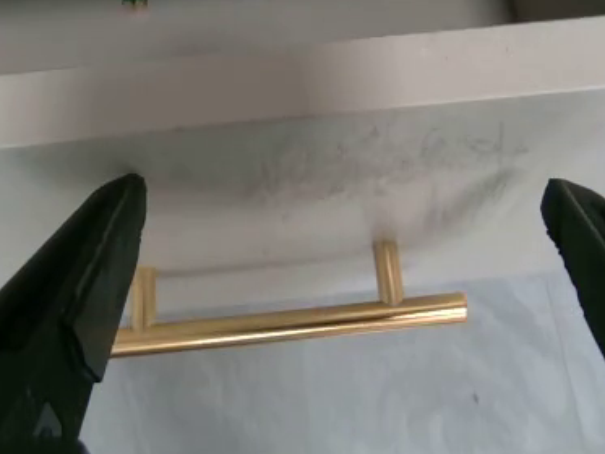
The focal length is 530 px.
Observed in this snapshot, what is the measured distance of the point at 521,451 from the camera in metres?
0.610

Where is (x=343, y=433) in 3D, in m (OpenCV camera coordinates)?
(0.046, 0.235, 0.611)

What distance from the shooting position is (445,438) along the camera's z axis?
0.610 m

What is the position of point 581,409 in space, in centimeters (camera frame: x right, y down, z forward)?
(32.2, 21.0, 61.3)

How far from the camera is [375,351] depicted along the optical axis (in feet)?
2.083

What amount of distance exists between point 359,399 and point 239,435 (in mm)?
143

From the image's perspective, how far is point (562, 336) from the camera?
630 mm

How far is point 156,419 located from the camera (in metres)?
0.627

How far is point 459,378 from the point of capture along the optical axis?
0.622 m

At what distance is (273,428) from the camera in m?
0.616

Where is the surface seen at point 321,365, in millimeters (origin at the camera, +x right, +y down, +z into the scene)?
(22, 163, 633)

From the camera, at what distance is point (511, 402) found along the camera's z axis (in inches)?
24.11

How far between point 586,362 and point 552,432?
9.0cm

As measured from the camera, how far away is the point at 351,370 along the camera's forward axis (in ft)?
2.067
